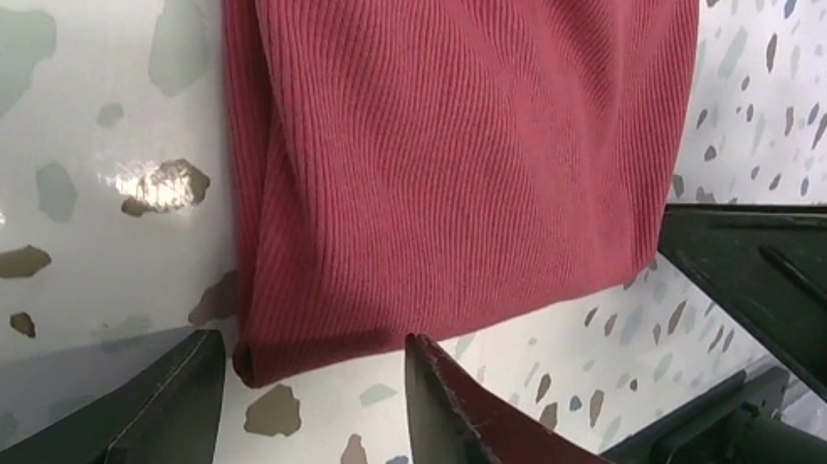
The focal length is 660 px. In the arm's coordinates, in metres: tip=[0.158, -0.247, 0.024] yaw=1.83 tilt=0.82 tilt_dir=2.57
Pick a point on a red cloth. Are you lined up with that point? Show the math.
Red cloth: at (461, 7)
Spot straight below the gripper: (310, 347)
Error right in the picture ≈ 0.041 m
Error up in the picture ≈ 0.073 m
Picture right, in the arm's axes = (cos(yaw), sin(yaw)) = (cos(1.83), sin(1.83)) = (-0.256, 0.967)
Picture up, in the arm's axes = (-sin(yaw), cos(yaw)) = (-0.967, -0.256)
Move = error right × picture right + error up × picture up = 0.041 × (-0.256, 0.967) + 0.073 × (-0.967, -0.256) = (-0.081, 0.021) m
New position = tip + move = (0.158, -0.247) + (-0.081, 0.021) = (0.077, -0.226) m
Distance to move = √((-0.081)² + 0.021²) = 0.084 m
Lined up (within 0.02 m)? 0.084 ≥ 0.02, so no
